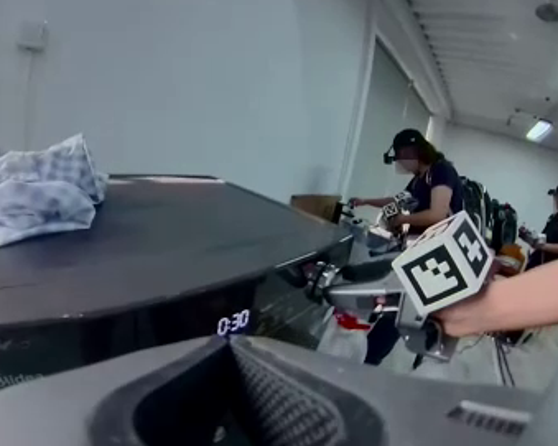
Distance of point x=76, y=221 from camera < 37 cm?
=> Yes
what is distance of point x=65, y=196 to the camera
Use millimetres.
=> 213 mm
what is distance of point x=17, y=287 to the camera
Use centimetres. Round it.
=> 12 cm
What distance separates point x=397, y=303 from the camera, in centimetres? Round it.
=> 28 cm
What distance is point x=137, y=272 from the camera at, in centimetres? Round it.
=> 19 cm
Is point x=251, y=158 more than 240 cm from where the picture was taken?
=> No
